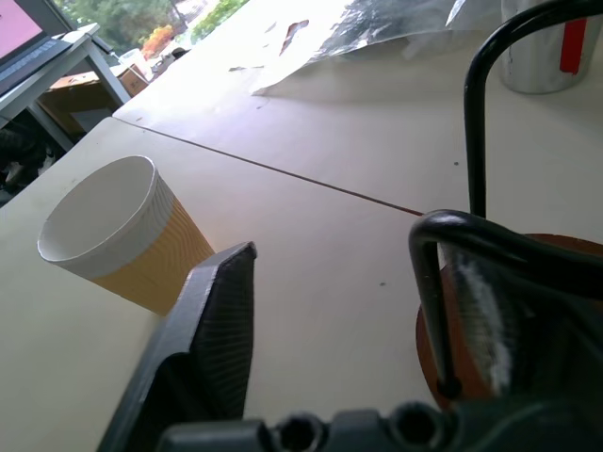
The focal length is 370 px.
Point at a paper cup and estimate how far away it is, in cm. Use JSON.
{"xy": [120, 231], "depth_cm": 17.2}
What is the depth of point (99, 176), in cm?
20.7
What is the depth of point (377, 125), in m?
0.301
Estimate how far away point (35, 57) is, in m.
1.058
